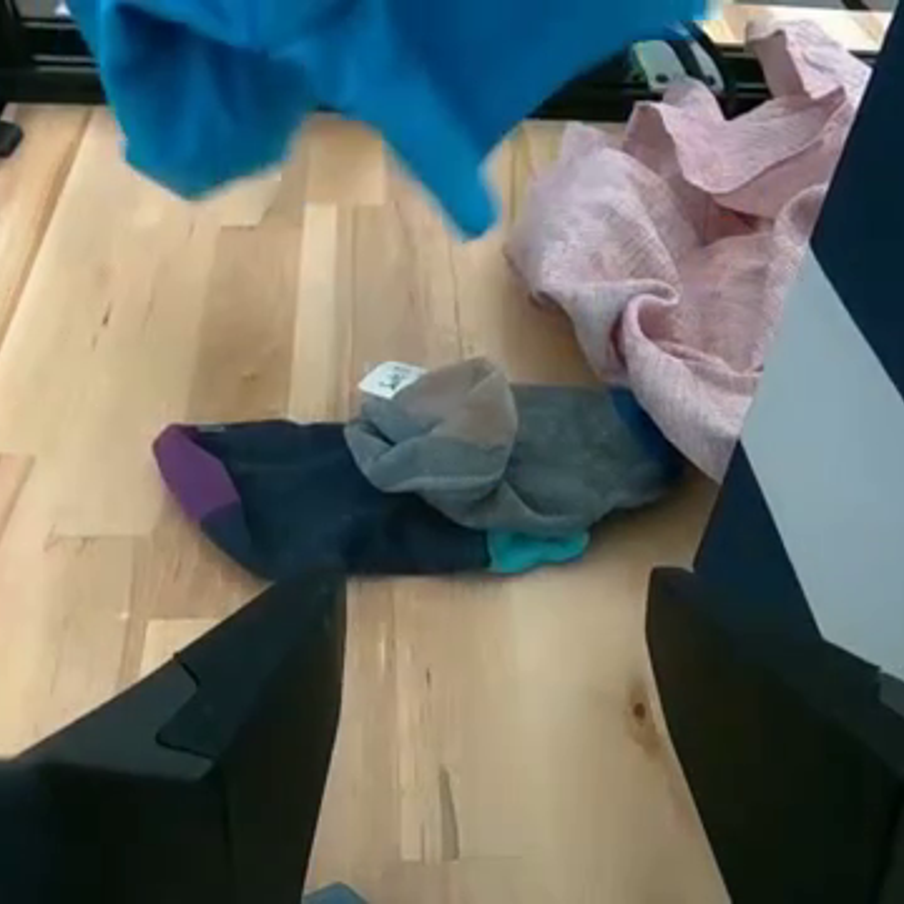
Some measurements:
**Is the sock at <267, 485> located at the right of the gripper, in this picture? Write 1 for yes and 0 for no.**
0

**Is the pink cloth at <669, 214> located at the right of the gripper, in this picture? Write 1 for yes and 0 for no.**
1

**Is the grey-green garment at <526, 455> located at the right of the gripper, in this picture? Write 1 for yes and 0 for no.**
1

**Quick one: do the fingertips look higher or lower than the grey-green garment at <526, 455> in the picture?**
lower

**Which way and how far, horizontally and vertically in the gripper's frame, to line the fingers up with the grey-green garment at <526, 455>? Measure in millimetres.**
right: 27 mm, down: 53 mm

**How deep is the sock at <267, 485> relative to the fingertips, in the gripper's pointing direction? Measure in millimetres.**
196 mm

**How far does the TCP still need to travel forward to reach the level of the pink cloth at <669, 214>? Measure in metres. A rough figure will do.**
0.32 m

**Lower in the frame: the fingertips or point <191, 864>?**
point <191, 864>

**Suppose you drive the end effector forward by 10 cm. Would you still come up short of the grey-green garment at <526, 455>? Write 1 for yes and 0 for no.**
1

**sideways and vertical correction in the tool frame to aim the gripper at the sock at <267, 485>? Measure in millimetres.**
left: 72 mm, down: 67 mm

